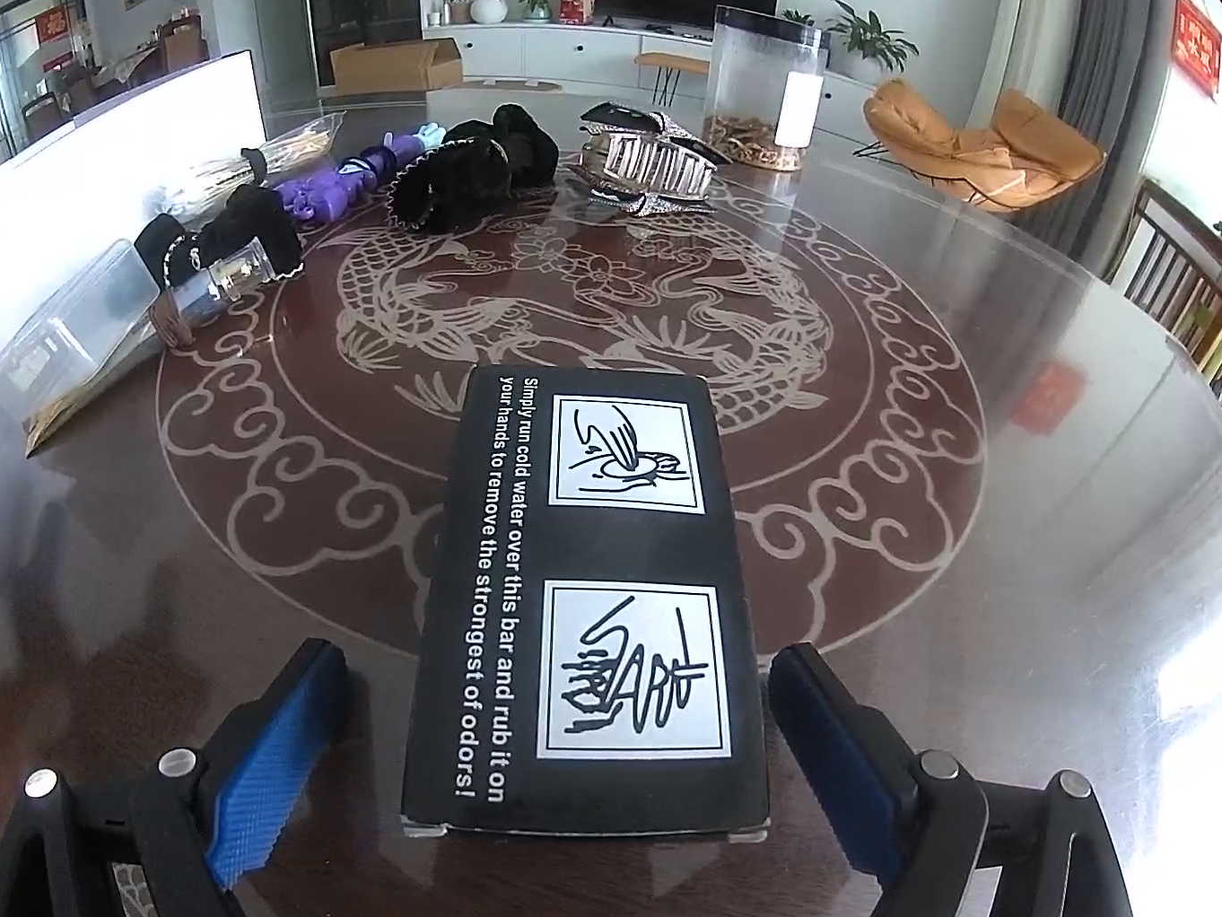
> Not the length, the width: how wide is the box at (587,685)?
Maybe 5.5 centimetres.
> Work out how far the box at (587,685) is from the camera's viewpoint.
About 8.3 centimetres.
